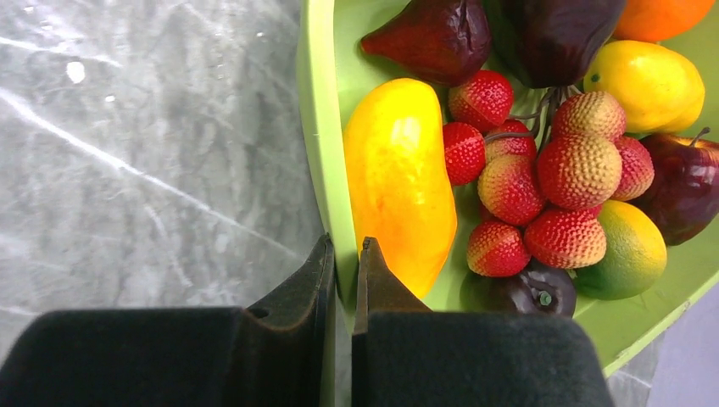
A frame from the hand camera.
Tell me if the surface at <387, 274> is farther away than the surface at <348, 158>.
No
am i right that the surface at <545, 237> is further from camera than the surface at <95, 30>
Yes
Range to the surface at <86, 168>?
The camera is 6.4 inches from the surface at <86, 168>.
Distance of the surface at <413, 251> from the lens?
I'd estimate 7.0 inches.
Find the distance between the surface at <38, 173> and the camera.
6.1 inches or so.
